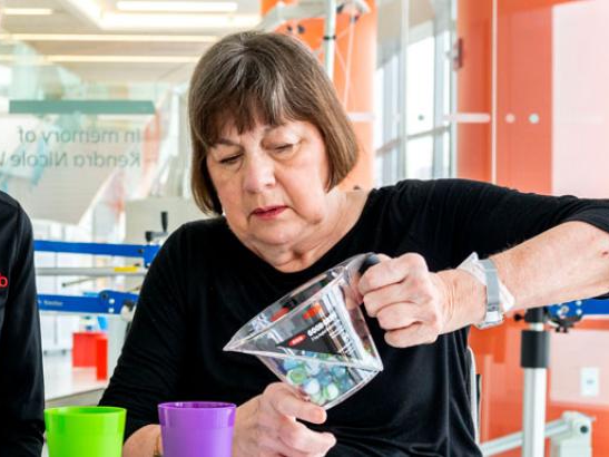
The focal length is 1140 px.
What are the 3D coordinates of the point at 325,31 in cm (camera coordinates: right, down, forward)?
(9, -81, 470)

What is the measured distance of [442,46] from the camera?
5.22m

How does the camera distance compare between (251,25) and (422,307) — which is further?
(251,25)

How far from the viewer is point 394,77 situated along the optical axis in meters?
5.40

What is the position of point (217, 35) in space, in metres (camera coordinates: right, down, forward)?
(-0.42, -0.94, 5.55)

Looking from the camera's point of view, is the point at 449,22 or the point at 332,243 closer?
the point at 332,243

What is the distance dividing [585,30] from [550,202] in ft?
12.0

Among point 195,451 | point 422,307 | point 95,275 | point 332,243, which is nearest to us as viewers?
point 195,451

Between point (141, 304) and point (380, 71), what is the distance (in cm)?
392

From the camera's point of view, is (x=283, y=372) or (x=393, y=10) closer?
(x=283, y=372)

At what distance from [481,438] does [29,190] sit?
2334 mm

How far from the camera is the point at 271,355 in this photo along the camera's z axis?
108 cm

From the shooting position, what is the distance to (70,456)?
103cm

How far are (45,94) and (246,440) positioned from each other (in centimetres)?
411

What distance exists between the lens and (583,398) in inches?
207

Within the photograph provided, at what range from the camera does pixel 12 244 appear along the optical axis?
5.39ft

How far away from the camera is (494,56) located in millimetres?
5072

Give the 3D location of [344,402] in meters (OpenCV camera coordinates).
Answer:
(0.06, 0.25, 1.66)

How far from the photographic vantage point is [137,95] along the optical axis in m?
5.23

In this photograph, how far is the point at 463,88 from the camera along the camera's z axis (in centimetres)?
513

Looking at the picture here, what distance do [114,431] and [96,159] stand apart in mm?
4208

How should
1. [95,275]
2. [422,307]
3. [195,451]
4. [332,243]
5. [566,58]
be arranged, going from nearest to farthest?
[195,451] → [422,307] → [332,243] → [95,275] → [566,58]

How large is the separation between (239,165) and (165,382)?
1.12 ft
